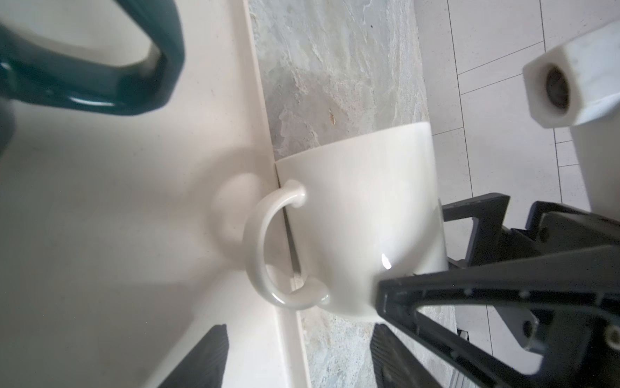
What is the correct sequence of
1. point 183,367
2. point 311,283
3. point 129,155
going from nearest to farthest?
1. point 183,367
2. point 129,155
3. point 311,283

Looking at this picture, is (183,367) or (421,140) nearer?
(183,367)

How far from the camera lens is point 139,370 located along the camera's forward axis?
84 millimetres

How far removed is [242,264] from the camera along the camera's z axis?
4.74 inches

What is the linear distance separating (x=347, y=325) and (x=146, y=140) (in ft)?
0.59

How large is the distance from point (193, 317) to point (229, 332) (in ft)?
0.07

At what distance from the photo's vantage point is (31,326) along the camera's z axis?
0.07 metres

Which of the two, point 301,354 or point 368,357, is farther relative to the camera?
point 368,357

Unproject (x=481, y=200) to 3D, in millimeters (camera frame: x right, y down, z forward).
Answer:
(130, 5, 183)

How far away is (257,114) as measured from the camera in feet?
0.45

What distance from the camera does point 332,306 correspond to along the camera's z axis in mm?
132

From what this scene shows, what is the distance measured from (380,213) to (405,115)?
0.28 meters

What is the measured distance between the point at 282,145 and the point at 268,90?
0.03 meters

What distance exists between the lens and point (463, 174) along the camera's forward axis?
0.50m

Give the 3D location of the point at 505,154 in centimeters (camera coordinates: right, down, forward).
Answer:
(36.7, -6.8, 45.5)

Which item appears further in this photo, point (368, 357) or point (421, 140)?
point (368, 357)

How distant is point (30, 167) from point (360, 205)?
0.388ft

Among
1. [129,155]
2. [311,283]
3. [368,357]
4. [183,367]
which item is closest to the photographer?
[183,367]

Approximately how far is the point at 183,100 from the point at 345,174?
0.08 m

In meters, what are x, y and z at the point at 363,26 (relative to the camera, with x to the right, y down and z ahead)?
(0.059, -0.174, 0.266)

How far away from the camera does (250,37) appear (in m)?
0.14

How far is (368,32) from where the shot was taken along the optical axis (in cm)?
27.5

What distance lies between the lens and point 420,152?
0.12 m
